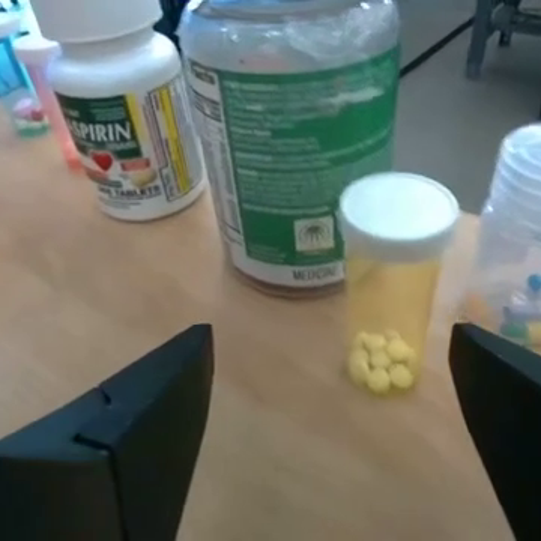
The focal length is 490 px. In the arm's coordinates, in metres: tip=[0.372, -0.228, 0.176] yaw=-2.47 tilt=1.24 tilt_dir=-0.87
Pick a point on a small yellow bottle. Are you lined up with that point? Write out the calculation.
Small yellow bottle: at (394, 281)
Where the gripper would land if lowered vertically: (346, 443)
Offset right in the picture: about 0.013 m
Offset up in the picture: about 0.015 m
Picture right, in the arm's axes = (cos(yaw), sin(yaw)) = (cos(-2.47), sin(-2.47)) = (-0.783, -0.622)
Picture up, in the arm's axes = (-sin(yaw), cos(yaw)) = (0.622, -0.783)
Move = offset right * picture right + offset up * picture up = 0.013 * (-0.783, -0.622) + 0.015 * (0.622, -0.783) = (-0.001, -0.020) m
New position = tip + move = (0.372, -0.228) + (-0.001, -0.020) = (0.371, -0.248) m
Length of the move = sqrt((-0.001)^2 + (-0.020)^2) = 0.02002 m
Lined up (within 0.02 m)? 0.02002 >= 0.02, so no
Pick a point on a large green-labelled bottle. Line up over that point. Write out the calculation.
Large green-labelled bottle: at (293, 137)
Where the gripper would land if lowered vertically: (346, 443)
Offset right in the picture: about -0.009 m
Offset up in the picture: about 0.048 m
Picture right, in the arm's axes = (cos(yaw), sin(yaw)) = (cos(-2.47), sin(-2.47)) = (-0.783, -0.622)
Picture up, in the arm's axes = (-sin(yaw), cos(yaw)) = (0.622, -0.783)
Move = offset right * picture right + offset up * picture up = -0.009 * (-0.783, -0.622) + 0.048 * (0.622, -0.783) = (0.037, -0.032) m
New position = tip + move = (0.372, -0.228) + (0.037, -0.032) = (0.409, -0.260) m
Length of the move = sqrt(0.037^2 + (-0.032)^2) = 0.049 m
Already lined up (within 0.02 m)? 0.049 >= 0.02, so no
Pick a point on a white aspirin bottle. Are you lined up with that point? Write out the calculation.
White aspirin bottle: at (123, 126)
Where the gripper would land if lowered vertically: (346, 443)
Offset right in the picture: about -0.075 m
Offset up in the picture: about 0.102 m
Picture right, in the arm's axes = (cos(yaw), sin(yaw)) = (cos(-2.47), sin(-2.47)) = (-0.783, -0.622)
Picture up, in the arm's axes = (-sin(yaw), cos(yaw)) = (0.622, -0.783)
Move = offset right * picture right + offset up * picture up = -0.075 * (-0.783, -0.622) + 0.102 * (0.622, -0.783) = (0.122, -0.033) m
New position = tip + move = (0.372, -0.228) + (0.122, -0.033) = (0.494, -0.261) m
Length of the move = sqrt(0.122^2 + (-0.033)^2) = 0.126 m
Lined up (within 0.02 m)? 0.126 >= 0.02, so no
